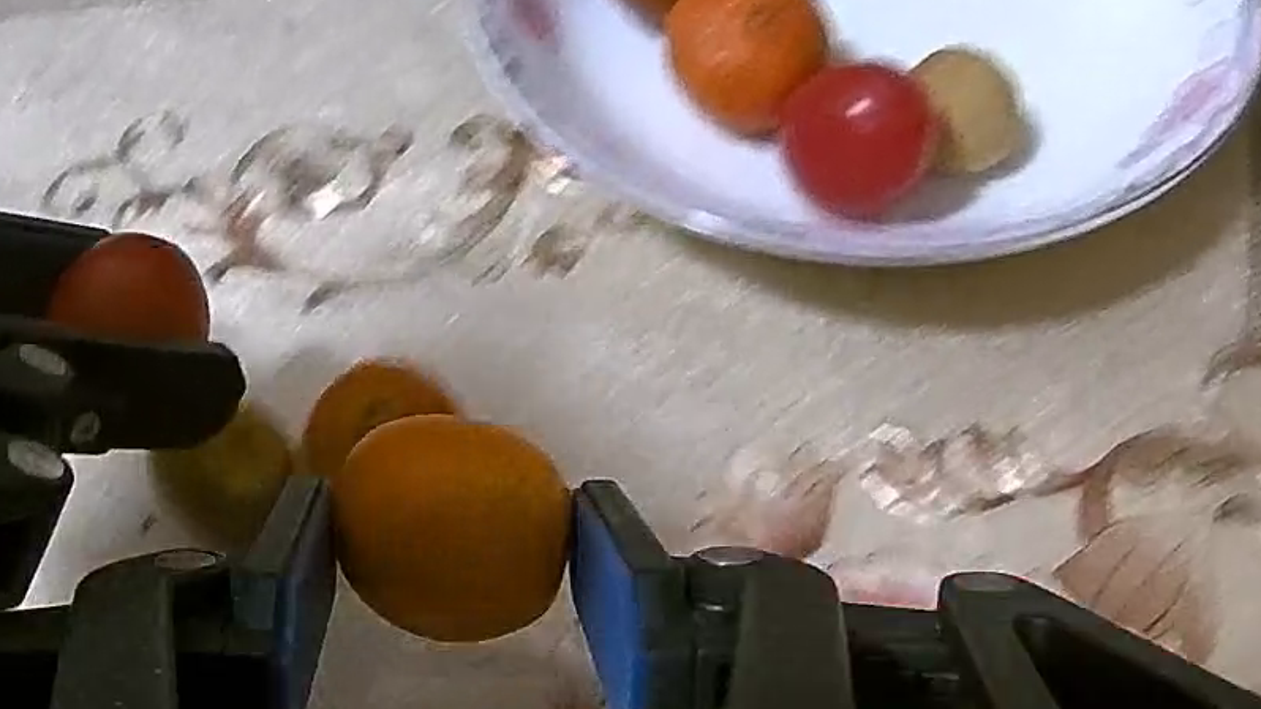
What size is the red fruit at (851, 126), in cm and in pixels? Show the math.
Real size ~ 2.7 cm
Edges: (813, 78), (904, 193)
Apparent size = sqrt((904 - 813)**2 + (193 - 78)**2) = 147 px
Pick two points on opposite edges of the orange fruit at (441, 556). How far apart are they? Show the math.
Real size ~ 2.6 cm
Edges: (424, 636), (472, 421)
Apparent size = sqrt((472 - 424)**2 + (636 - 421)**2) = 220 px
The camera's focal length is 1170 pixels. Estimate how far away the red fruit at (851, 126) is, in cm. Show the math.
Distance = focal length * real size / apparent size = 1170 * 2.7 / 147 = 21.5 cm
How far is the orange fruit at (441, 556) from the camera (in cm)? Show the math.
Distance = focal length * real size / apparent size = 1170 * 2.6 / 220 = 13.8 cm
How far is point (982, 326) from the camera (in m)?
0.209
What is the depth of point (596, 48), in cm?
26.1
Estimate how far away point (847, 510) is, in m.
0.193
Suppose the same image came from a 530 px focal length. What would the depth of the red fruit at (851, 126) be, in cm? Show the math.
Distance = focal length * real size / apparent size = 530 * 2.7 / 147 = 9.7 cm
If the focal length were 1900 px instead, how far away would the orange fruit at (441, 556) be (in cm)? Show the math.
Distance = focal length * real size / apparent size = 1900 * 2.6 / 220 = 22.5 cm
